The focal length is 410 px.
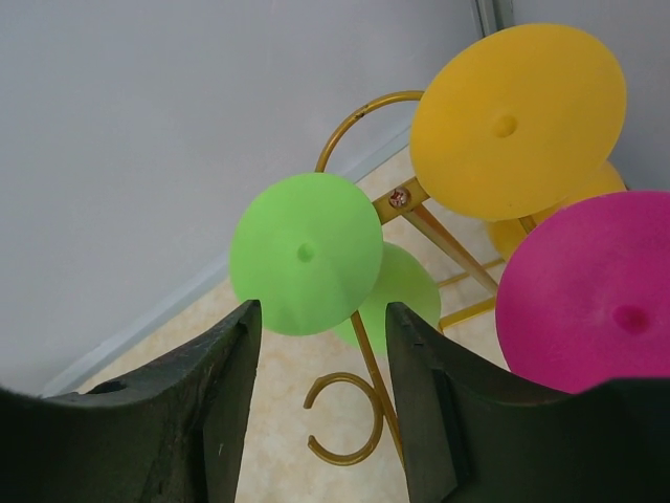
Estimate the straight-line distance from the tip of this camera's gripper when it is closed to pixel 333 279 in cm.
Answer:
2.9

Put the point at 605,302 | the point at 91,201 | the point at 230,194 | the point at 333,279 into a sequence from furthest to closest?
the point at 230,194 → the point at 91,201 → the point at 333,279 → the point at 605,302

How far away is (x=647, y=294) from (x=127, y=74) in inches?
16.83

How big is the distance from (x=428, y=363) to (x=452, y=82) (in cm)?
12.2

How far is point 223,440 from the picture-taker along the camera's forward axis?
0.307 feet

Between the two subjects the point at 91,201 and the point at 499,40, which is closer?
the point at 499,40

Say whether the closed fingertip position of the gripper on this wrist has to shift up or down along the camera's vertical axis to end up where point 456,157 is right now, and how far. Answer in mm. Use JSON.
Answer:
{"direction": "up", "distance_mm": 58}

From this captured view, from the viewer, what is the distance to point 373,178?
581mm

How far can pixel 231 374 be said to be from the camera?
10.1 centimetres

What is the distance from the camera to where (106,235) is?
20.92 inches

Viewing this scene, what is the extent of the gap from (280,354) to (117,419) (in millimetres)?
539

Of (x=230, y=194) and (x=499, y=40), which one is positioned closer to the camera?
(x=499, y=40)

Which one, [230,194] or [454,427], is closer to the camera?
[454,427]

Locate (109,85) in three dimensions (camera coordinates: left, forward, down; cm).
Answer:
(21.2, 38.2, -15.9)

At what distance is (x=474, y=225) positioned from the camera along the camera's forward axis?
495mm

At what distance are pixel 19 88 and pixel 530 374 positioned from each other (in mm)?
444

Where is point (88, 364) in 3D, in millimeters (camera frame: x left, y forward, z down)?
(454, 748, 201)

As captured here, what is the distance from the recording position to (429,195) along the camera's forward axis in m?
0.160

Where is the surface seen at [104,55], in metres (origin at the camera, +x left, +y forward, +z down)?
(0.204, 0.359, -0.177)

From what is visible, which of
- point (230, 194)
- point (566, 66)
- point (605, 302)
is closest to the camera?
point (605, 302)

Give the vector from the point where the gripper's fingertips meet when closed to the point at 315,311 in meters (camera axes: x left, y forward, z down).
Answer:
(0.004, 0.026, 0.004)

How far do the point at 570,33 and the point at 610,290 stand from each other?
0.299ft

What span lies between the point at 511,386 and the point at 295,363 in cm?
50.3

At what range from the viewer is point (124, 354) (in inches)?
28.23

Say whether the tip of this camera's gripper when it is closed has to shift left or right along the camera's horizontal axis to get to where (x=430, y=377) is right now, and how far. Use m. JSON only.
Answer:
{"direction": "right", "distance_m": 0.023}

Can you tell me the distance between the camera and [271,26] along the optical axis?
399 millimetres

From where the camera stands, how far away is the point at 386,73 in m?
0.500
